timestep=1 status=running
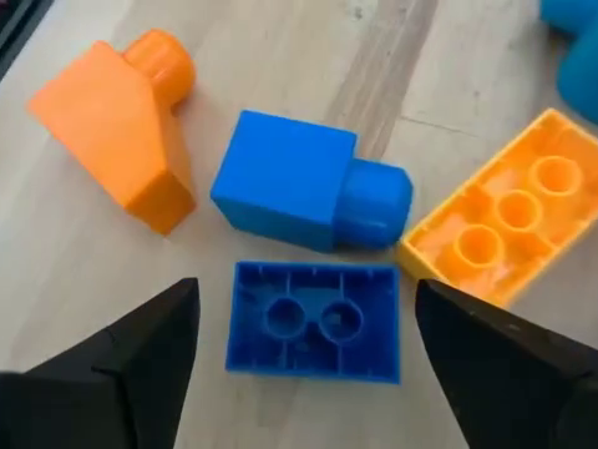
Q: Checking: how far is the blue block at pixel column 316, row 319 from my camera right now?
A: The camera is 11.6 cm from the blue block at pixel column 316, row 319.
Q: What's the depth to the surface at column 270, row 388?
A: The depth is 13.0 cm.
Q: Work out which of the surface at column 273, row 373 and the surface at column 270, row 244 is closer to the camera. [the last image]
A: The surface at column 273, row 373 is nearer.
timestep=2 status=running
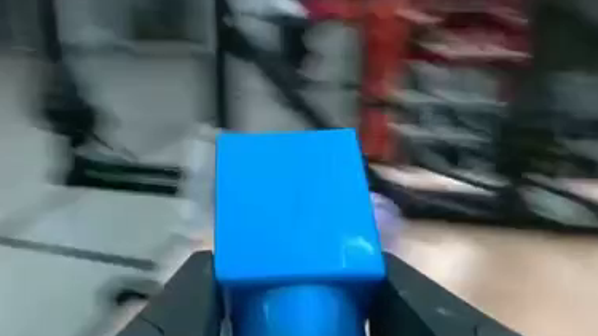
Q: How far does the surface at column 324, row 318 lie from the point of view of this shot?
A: 8.8 cm, roughly.
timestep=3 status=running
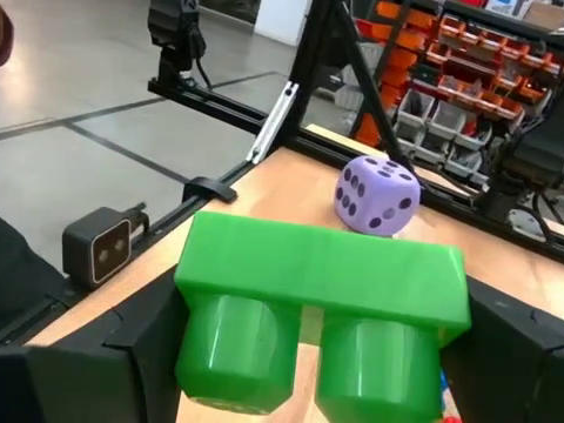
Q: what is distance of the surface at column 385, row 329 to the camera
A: Roughly 7.7 cm from the viewpoint.
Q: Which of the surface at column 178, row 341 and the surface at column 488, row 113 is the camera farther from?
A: The surface at column 488, row 113 sits farther back.
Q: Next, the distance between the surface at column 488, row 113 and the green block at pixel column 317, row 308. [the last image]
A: roughly 231.9 cm
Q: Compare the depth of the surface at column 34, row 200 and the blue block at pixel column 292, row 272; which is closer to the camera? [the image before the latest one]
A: That's the blue block at pixel column 292, row 272.
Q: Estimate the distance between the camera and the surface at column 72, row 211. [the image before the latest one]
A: The surface at column 72, row 211 sits about 254.7 cm away.
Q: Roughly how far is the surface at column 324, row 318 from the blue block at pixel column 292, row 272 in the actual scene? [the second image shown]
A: Straight line: 0.9 cm.
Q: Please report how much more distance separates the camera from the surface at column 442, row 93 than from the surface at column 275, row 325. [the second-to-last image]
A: That's about 226.2 cm.
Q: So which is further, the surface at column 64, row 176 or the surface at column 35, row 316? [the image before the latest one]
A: The farther one is the surface at column 35, row 316.
